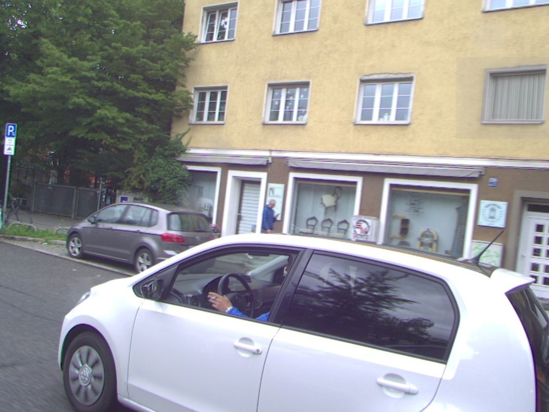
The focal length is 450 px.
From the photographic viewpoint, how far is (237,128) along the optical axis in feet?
56.1

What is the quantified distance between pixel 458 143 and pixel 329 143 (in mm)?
4080

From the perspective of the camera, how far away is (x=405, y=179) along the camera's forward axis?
13.6m

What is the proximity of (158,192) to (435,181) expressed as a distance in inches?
423

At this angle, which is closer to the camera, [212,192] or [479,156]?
[479,156]

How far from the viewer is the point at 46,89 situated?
52.6 ft

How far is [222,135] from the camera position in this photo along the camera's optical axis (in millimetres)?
17471

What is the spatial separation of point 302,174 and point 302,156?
1.91 ft

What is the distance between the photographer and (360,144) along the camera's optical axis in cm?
1444

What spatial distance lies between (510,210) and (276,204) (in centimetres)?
732

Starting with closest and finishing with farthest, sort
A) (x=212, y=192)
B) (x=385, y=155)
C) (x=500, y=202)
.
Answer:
(x=500, y=202) < (x=385, y=155) < (x=212, y=192)

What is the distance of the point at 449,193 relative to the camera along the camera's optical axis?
13.0 m

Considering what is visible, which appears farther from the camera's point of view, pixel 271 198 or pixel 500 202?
pixel 271 198

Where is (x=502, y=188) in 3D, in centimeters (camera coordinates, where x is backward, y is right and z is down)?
(-1211, 615, -45)

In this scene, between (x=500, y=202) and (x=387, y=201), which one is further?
(x=387, y=201)

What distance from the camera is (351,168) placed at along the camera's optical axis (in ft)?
46.9

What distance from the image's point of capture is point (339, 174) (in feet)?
48.3

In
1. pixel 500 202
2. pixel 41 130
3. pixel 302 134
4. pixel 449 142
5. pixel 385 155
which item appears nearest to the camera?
pixel 500 202

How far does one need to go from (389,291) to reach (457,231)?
1169cm

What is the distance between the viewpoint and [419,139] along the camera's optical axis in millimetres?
13448

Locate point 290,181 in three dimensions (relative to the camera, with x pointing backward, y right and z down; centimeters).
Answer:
(-1569, 57, -80)

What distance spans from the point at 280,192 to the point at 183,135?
17.0 feet

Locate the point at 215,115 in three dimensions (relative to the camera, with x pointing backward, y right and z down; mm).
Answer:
(-17873, -2257, -3377)
